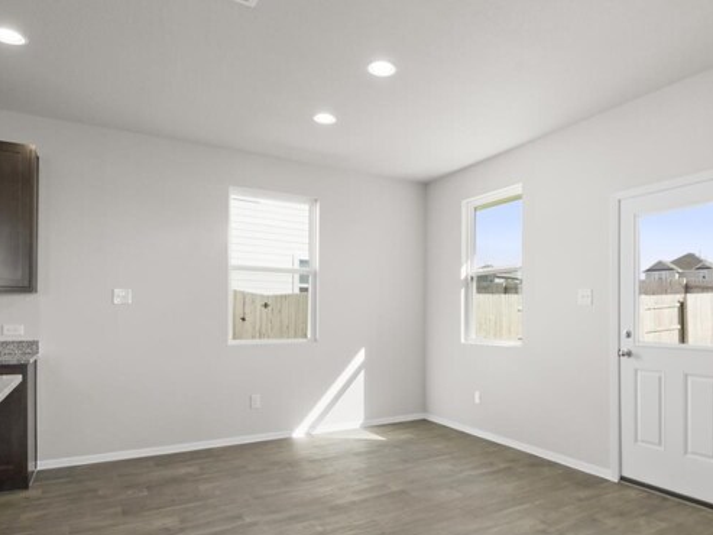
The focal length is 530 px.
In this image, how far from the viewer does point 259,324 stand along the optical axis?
5243 mm

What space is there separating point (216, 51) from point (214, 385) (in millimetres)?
2952

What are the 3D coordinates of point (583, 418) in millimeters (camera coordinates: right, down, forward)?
(1766, 1174, 3990)

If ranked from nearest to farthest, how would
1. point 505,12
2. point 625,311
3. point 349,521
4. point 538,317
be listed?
point 505,12
point 349,521
point 625,311
point 538,317

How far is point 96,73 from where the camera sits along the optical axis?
348cm

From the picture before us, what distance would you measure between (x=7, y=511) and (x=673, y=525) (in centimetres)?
398

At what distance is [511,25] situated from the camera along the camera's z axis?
109 inches

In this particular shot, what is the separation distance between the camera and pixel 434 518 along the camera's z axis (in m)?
3.14

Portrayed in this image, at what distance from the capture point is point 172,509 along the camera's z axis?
3.36m

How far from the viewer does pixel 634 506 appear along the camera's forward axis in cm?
322

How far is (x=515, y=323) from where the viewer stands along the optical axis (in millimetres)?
4887

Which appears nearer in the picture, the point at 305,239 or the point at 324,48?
the point at 324,48

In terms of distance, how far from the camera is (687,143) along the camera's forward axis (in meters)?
3.33

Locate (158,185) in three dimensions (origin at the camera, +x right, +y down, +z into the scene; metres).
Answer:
(-1.72, -0.71, 4.76)

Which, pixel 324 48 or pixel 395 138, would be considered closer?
pixel 324 48

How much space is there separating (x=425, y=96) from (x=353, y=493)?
9.16ft

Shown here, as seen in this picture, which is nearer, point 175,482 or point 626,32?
point 626,32

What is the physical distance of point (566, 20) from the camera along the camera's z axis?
2691mm

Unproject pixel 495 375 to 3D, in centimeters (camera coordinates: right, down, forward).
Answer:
(133, 103, 497)

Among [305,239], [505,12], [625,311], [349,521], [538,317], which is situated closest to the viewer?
[505,12]

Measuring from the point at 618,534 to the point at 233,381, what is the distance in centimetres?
340

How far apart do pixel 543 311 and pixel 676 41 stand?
7.47 feet

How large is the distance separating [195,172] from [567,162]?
3253 millimetres
